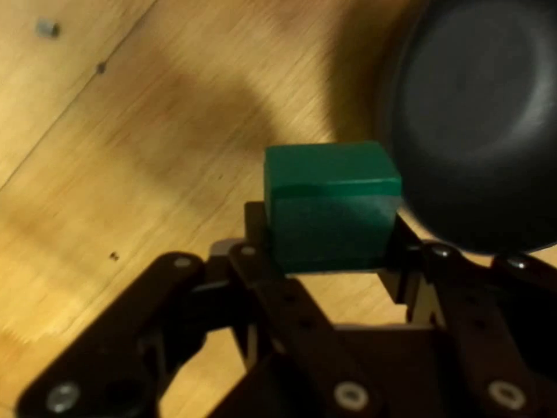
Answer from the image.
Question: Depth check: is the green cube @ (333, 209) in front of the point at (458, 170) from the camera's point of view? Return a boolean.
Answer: True

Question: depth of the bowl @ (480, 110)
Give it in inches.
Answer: About 11.9 inches

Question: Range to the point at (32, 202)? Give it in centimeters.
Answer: About 27.0 centimeters

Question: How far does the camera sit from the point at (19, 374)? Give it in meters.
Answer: About 0.309 meters

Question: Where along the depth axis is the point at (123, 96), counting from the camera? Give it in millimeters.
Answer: About 262 millimeters

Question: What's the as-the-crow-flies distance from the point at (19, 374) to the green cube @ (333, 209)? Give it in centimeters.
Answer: About 30.2 centimeters

